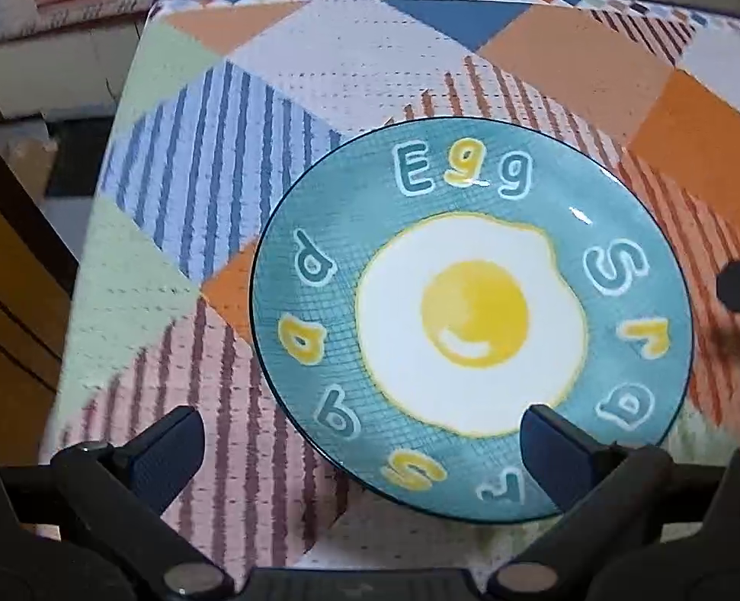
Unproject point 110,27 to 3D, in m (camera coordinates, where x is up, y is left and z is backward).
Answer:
(0.598, 0.568, -1.052)

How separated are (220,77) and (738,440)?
362 mm

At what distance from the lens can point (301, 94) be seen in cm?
32.5

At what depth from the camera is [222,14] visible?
0.366m

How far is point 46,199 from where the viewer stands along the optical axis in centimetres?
117.7

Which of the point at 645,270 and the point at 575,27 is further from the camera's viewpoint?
the point at 575,27

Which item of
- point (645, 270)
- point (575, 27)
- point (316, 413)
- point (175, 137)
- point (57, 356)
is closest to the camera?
point (316, 413)

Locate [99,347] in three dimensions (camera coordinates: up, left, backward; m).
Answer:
(-0.023, 0.127, -0.245)

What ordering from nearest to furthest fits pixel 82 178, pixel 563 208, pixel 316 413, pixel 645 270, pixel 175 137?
pixel 316 413
pixel 645 270
pixel 563 208
pixel 175 137
pixel 82 178

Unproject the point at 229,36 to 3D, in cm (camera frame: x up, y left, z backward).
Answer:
(18.0, 9.6, -35.2)

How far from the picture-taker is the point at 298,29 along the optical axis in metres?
0.357

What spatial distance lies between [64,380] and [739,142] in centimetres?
43.8

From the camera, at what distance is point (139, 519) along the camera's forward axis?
7.4cm

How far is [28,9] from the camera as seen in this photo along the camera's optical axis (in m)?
0.956

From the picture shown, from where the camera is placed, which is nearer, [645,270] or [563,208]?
[645,270]

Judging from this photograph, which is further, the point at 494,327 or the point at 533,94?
the point at 533,94

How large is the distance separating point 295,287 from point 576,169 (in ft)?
0.495

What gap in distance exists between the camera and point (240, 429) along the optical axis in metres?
0.232

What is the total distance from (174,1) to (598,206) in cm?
34.3

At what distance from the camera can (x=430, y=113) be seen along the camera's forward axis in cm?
32.1

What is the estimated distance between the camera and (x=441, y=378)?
0.782 ft

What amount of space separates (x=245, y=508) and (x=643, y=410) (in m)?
0.169

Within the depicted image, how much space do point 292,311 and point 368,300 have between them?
3.7cm
